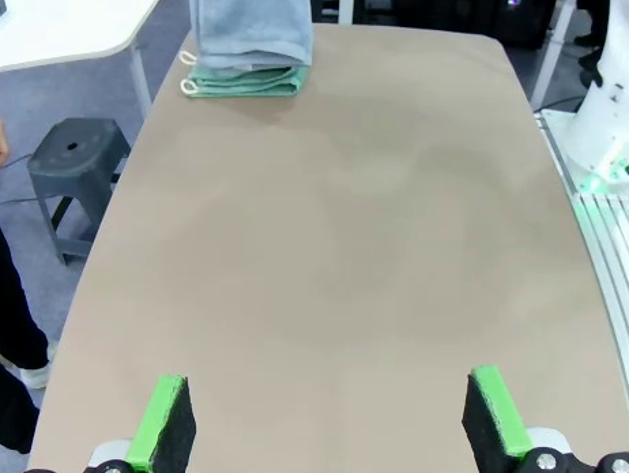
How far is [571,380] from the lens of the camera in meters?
0.442

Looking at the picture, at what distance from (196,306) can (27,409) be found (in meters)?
0.778

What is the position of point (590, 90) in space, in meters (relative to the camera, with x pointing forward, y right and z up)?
(0.778, 0.500, 0.269)

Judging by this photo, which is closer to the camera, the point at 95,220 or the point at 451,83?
the point at 451,83

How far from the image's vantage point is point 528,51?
2.590m

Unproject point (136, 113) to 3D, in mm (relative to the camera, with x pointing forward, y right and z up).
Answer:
(2173, -833, 576)

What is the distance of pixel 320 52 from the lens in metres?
0.821

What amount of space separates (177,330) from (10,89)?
8.654ft

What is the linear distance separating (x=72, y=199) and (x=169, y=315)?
1516 millimetres

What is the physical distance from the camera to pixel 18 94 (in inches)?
91.40

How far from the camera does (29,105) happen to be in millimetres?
2246

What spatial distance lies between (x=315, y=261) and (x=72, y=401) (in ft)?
0.970

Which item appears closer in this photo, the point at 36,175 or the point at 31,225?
the point at 36,175

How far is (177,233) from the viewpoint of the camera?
0.563m

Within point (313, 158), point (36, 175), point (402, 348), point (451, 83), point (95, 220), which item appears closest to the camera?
point (402, 348)

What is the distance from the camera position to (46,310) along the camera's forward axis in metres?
1.501

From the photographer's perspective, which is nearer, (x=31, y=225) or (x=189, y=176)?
(x=189, y=176)

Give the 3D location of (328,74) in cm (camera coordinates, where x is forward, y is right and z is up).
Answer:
(77.5, 2.2, 26.3)

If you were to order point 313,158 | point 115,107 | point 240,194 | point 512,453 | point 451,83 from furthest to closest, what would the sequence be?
1. point 115,107
2. point 451,83
3. point 313,158
4. point 240,194
5. point 512,453

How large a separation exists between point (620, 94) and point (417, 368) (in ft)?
2.028

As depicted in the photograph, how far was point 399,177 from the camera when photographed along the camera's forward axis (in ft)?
2.043

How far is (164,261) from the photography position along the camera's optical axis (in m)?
0.537

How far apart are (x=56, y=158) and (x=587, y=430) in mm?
1450
